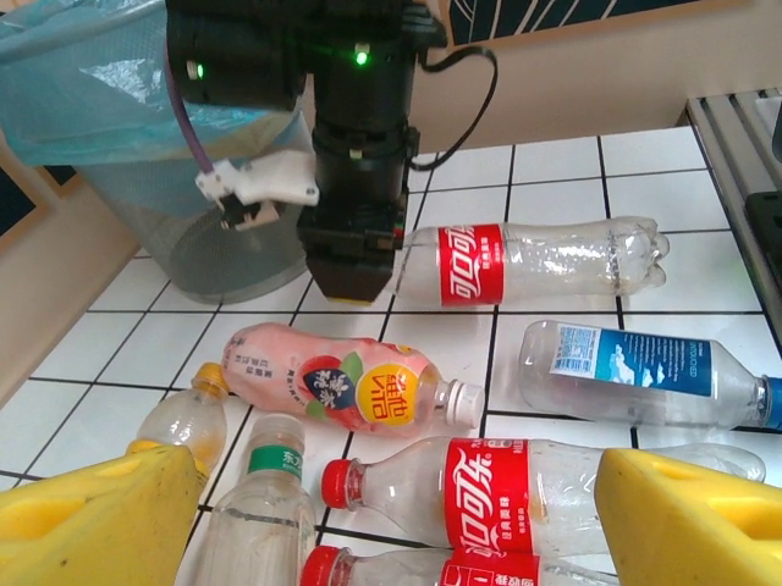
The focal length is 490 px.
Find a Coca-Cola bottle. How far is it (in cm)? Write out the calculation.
Position in the image: (332, 567)
Edge pixels: (304, 565), (574, 565)
Size in pixels = 574 - 304 = 270 px
True size ≈ 15.4 cm
Distance from the camera = focal length * true size / size in pixels = 490 * 15.4 / 270 = 27.9 cm
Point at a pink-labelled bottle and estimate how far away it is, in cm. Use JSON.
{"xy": [359, 383], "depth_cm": 33.0}
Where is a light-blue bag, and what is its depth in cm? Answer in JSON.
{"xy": [82, 79], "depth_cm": 33.6}
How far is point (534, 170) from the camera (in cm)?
56.5
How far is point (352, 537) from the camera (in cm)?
31.9
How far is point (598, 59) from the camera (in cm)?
58.6
